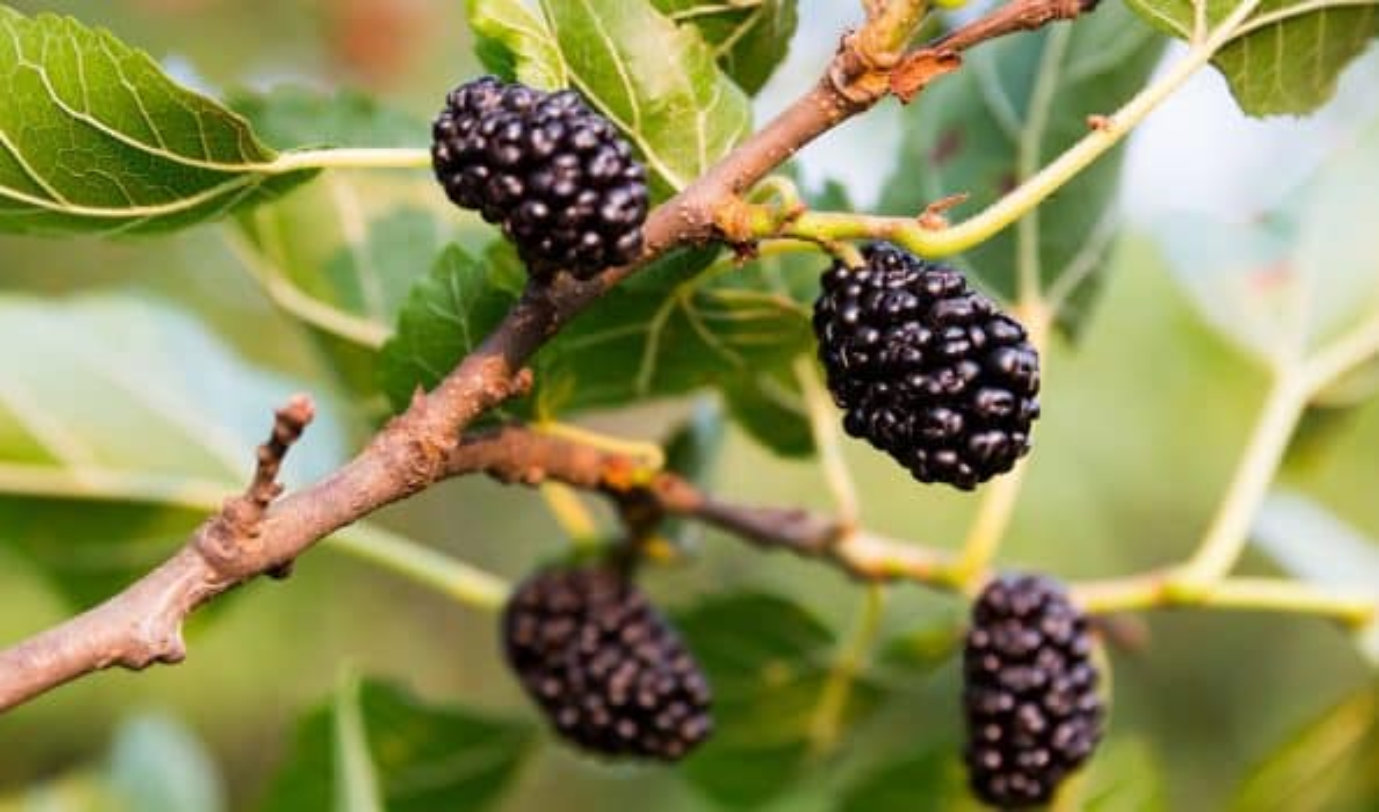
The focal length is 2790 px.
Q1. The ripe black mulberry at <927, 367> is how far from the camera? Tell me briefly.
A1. 0.248 m, roughly.

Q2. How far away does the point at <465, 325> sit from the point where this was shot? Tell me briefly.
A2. The point at <465, 325> sits about 0.268 m away.

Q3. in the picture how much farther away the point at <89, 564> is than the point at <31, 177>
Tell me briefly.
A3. Approximately 0.087 m.

